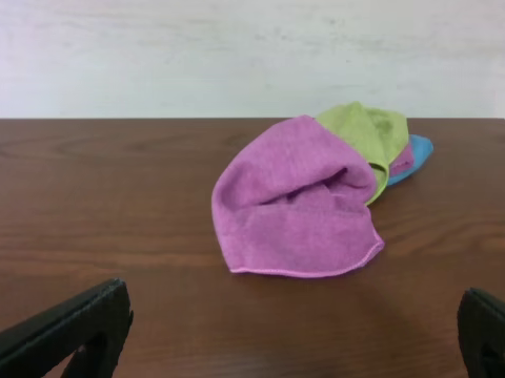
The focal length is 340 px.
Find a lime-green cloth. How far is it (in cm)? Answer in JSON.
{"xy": [371, 127], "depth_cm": 43.5}
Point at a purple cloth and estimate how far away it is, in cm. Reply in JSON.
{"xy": [294, 188], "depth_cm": 35.0}
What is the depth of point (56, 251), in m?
0.330
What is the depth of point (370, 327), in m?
0.281
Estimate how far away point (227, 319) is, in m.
0.279
